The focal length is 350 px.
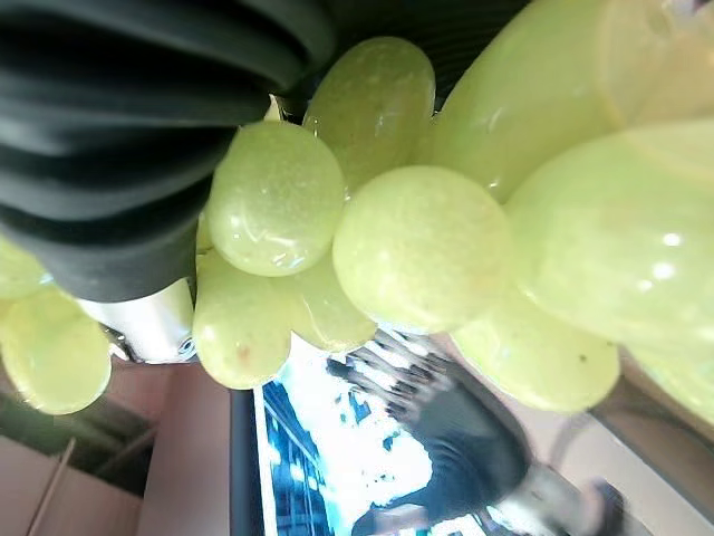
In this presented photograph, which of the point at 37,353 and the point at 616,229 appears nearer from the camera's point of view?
the point at 616,229

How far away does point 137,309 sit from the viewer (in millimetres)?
70

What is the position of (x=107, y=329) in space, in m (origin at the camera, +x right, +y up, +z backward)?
(-0.050, -0.009, -0.076)

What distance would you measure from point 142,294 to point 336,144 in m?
0.05

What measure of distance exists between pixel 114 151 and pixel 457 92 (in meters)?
0.07

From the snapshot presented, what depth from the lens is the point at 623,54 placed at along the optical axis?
0.176ft

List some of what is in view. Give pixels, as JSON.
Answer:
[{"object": "grapes", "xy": [423, 240]}]

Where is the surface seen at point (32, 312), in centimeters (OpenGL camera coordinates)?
(-7.4, -0.6, -8.5)

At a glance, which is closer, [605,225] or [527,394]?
[605,225]

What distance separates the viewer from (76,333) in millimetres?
86

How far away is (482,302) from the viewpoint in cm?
6.2

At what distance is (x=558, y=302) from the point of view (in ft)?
0.20

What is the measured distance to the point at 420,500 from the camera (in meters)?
0.25

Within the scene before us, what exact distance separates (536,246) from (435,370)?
214 millimetres

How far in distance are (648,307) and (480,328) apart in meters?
0.03

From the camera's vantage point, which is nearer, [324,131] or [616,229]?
[616,229]

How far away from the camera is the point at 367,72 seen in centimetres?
7.5

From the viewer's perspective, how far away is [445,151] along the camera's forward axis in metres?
0.08
